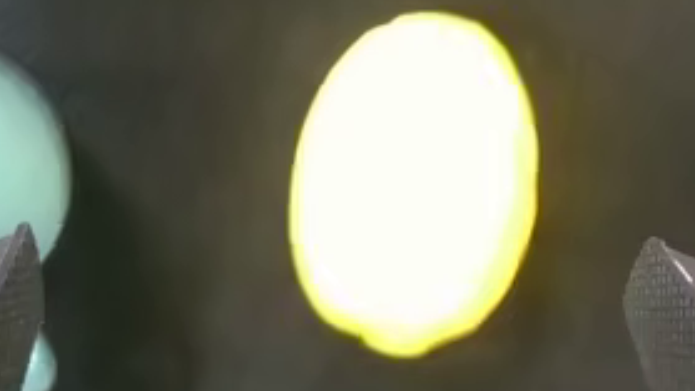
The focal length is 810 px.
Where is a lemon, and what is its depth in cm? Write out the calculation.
Location: (417, 180)
Edges: (403, 358), (424, 10)
Size in pixels = √((424 − 403)² + (358 − 10)²) = 349 px
Real size ≈ 8.4 cm
Distance from the camera = focal length × real size / size in pixels = 810 × 8.4 / 349 = 19.5 cm
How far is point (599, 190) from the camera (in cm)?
23.4
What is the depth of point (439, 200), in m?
0.190
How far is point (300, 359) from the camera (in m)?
0.237
